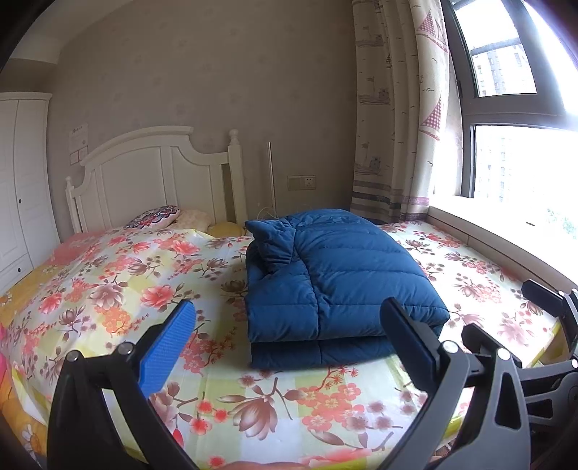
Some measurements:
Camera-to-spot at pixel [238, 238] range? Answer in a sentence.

It's roughly 27 inches from the lens.

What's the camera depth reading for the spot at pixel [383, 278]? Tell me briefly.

Roughly 10 inches.

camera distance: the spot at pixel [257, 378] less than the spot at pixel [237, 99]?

Yes.

